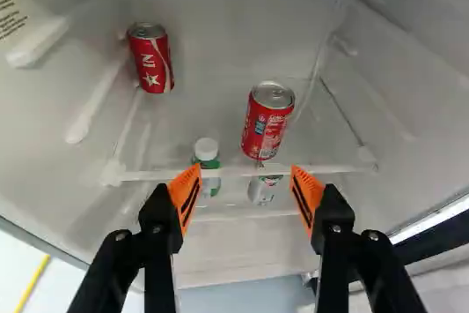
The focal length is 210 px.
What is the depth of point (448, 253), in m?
0.239
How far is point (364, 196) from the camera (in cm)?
36.1
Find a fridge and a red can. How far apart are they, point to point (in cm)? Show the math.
Fridge: pixel (384, 18), depth ≈ 31.0 cm
Red can: pixel (148, 40), depth ≈ 30.9 cm
Offset across the image ≈ 35.5 cm
Depth offset = 31.0 − 30.9 = 0.1 cm
Total distance = √(offset across the image² + depth offset²) = √(35.5² + 0.1²) = 35.5 cm
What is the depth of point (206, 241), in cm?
56.2
